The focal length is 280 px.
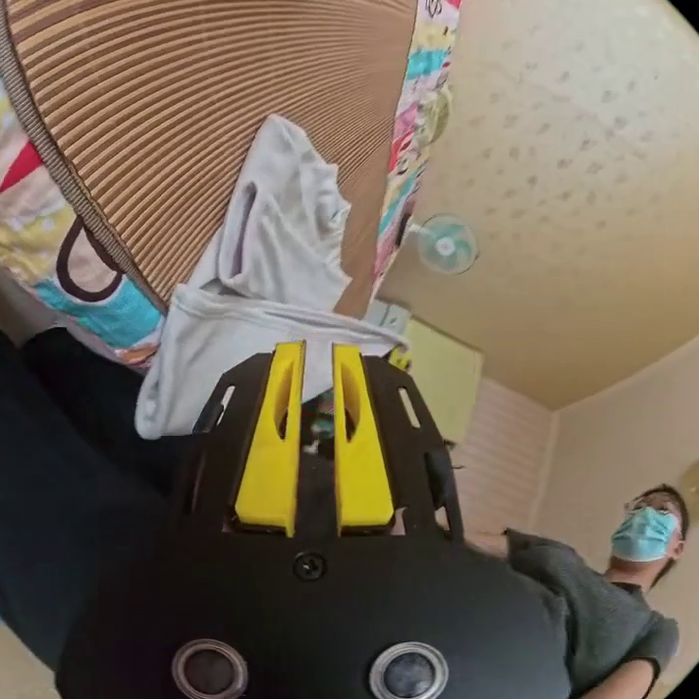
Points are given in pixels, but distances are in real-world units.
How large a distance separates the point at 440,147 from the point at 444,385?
208.4cm

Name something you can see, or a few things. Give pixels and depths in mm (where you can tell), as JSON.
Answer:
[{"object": "wall-mounted fan", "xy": [446, 243], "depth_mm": 1607}, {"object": "brown striped woven mat", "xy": [191, 67]}]

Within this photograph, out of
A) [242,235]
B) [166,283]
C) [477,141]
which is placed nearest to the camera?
[166,283]

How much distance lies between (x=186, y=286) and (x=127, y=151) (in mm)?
159

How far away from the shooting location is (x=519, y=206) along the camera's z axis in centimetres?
141.8

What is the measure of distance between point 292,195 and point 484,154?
4.829 ft

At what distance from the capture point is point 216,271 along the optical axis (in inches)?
12.36

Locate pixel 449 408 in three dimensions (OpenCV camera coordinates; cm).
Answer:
(99.7, 58.3, 263.1)

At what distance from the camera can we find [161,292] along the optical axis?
9.59 inches

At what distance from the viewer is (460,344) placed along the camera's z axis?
2.868 m

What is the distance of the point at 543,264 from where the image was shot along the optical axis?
5.517ft

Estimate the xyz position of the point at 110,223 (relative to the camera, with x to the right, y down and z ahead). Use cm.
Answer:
(-19.3, -10.5, 15.8)

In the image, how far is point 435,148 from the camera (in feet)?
4.350

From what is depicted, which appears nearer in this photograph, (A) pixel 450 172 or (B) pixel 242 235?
(B) pixel 242 235

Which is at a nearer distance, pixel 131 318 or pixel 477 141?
pixel 131 318

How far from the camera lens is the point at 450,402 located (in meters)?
2.654

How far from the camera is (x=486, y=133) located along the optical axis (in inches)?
44.12

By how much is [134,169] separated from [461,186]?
1.807m
